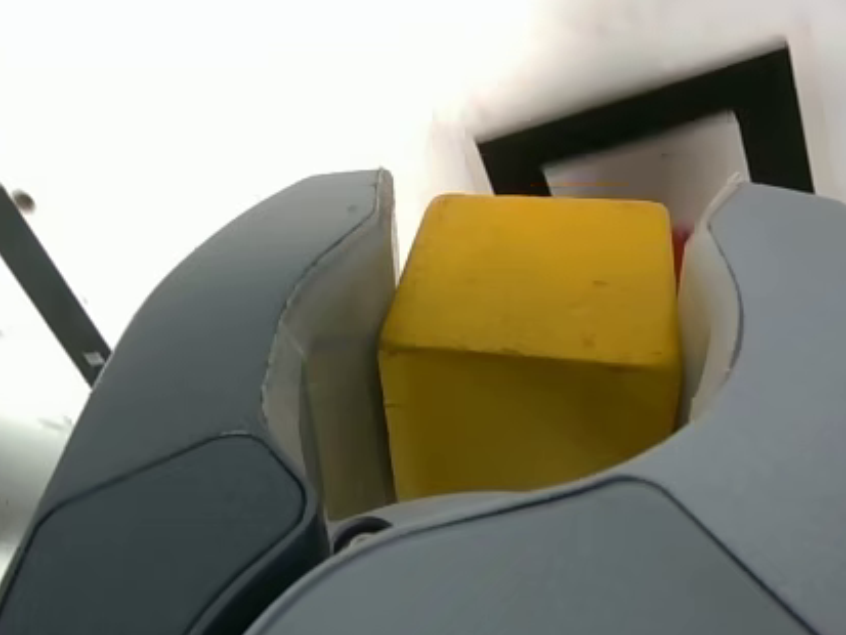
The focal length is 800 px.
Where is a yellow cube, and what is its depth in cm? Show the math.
Pixel: (529, 334)
Opposite edges: (380, 350), (677, 331)
Size in the image = √((677 − 380)² + (350 − 331)²) = 298 px
True size ≈ 3.9 cm
Distance from the camera = focal length × true size / size in the image = 800 × 3.9 / 298 = 10.5 cm
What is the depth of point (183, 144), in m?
0.277
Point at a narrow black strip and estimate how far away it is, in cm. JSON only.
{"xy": [1, 220], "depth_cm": 30.3}
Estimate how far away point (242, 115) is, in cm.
26.9
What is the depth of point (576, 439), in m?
0.108
